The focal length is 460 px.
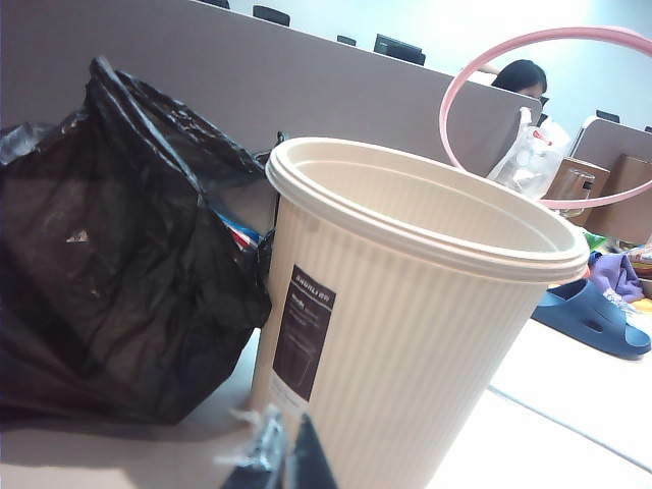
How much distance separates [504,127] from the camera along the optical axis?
104.7 cm

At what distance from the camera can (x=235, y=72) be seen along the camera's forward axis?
0.715 m

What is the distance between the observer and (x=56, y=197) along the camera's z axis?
11.93 inches

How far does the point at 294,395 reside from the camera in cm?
35.7

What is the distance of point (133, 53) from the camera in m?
0.640

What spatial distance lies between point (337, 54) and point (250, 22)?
0.158 metres

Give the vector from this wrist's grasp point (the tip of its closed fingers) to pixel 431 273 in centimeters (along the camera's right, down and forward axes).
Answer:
(6.6, -2.2, 17.7)

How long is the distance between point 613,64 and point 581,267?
5.663m

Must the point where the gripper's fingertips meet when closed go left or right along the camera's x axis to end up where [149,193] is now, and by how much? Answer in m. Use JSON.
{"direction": "left", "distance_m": 0.110}

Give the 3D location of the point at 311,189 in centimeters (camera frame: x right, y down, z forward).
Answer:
(-1.5, -3.5, 28.9)

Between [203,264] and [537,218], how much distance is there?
11.26 inches

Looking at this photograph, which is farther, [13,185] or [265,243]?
[265,243]

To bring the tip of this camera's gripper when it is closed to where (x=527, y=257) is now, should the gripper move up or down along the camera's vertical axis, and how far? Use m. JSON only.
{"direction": "up", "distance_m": 0.031}

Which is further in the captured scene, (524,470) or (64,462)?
(524,470)

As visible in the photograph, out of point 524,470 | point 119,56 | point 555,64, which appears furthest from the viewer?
point 555,64

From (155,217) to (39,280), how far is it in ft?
0.291

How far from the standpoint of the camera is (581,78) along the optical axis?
5155 mm

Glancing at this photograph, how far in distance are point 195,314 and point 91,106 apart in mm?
157

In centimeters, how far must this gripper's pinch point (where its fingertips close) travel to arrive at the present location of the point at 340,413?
25.9

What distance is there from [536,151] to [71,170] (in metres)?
0.963

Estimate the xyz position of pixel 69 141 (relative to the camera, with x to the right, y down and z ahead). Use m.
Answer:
(-0.174, -0.069, 0.306)

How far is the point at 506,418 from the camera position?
0.548m

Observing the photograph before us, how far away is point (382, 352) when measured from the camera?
1.012 ft

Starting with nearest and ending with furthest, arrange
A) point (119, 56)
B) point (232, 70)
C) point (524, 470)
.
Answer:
point (524, 470)
point (119, 56)
point (232, 70)

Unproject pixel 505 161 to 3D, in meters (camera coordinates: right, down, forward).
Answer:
(0.380, -0.188, 1.032)

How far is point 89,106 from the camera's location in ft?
1.018

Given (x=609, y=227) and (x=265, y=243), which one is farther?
(x=609, y=227)
